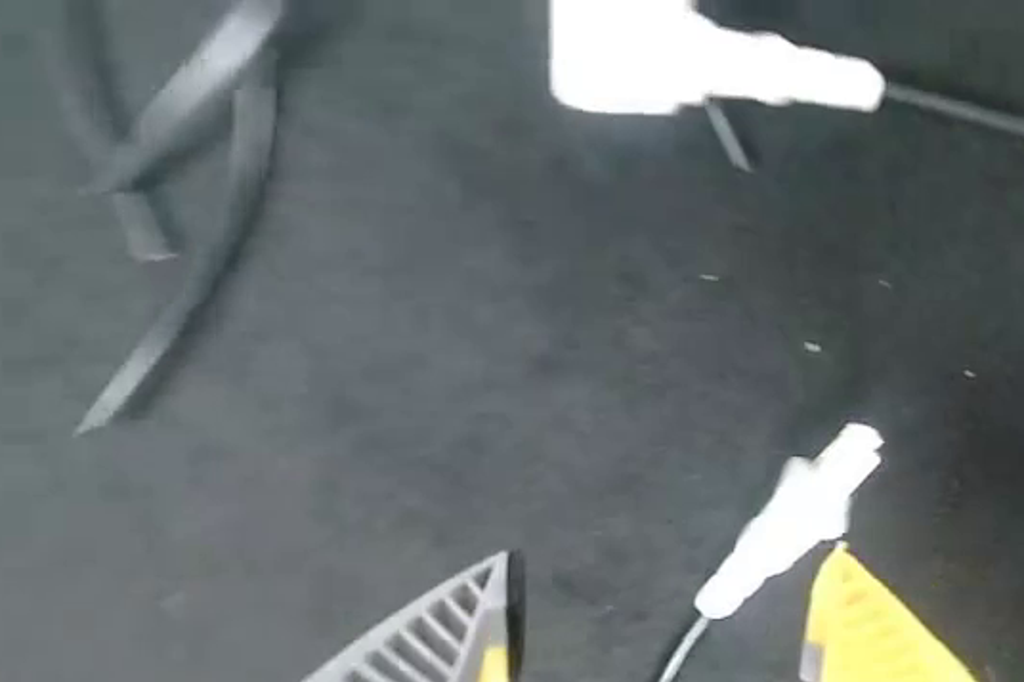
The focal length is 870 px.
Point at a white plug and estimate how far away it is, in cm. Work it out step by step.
Location: (805, 512)
Edge pixels: (742, 604), (864, 426)
Size in pixels = sqrt((864 - 742)^2 + (604 - 426)^2) = 216 px
Actual size ≈ 4.9 cm
Distance from the camera = focal length * actual size / size in pixels = 870 * 4.9 / 216 = 19.7 cm
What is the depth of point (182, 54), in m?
0.20
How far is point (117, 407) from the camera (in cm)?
21.6
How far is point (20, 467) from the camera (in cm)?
22.3
